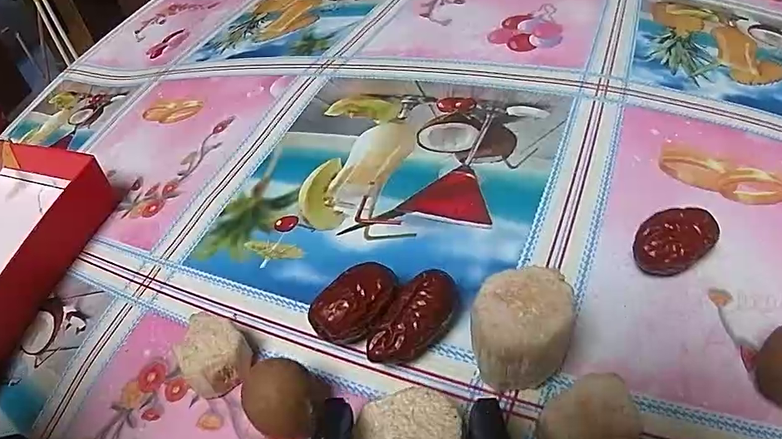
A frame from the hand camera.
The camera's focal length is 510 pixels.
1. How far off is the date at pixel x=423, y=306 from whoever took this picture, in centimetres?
13.3
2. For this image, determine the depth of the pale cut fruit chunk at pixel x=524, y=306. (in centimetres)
11.4
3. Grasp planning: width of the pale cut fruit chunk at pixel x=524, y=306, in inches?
0.9
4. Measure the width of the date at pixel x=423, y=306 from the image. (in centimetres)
1.5
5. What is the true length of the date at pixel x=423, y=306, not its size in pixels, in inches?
1.1
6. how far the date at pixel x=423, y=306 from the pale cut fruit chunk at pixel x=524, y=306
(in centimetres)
3.0
